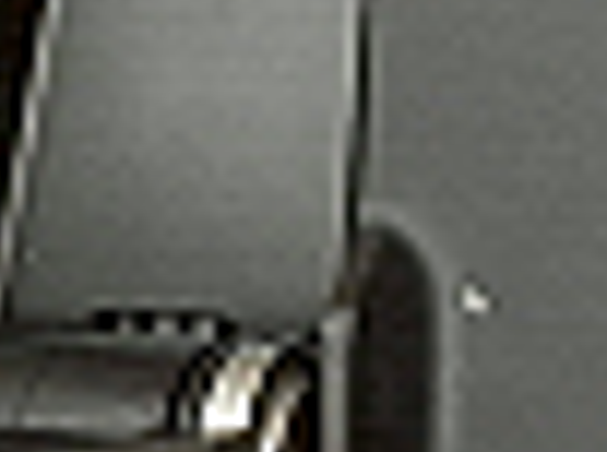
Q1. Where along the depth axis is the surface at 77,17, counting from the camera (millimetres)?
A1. roughly 546 mm

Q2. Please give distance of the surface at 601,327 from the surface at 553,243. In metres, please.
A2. roughly 0.036 m

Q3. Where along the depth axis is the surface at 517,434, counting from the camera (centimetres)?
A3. roughly 41.3 cm

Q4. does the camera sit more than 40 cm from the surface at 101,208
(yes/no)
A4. yes

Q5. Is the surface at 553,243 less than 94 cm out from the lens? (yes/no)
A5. yes

